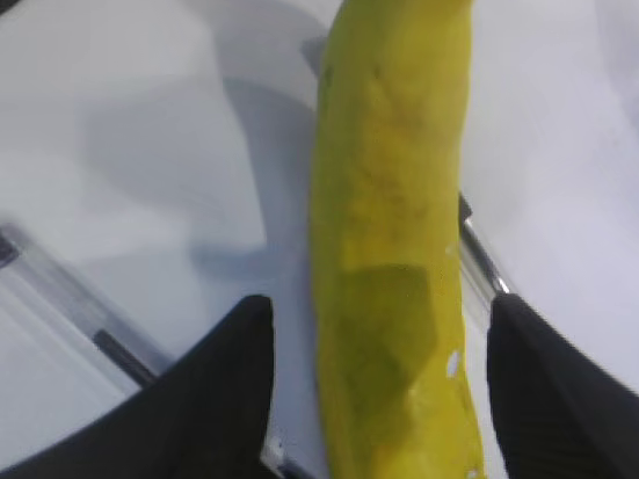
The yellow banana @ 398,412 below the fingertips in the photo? Yep
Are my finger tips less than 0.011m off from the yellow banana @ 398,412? Nope
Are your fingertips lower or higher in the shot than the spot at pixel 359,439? Higher
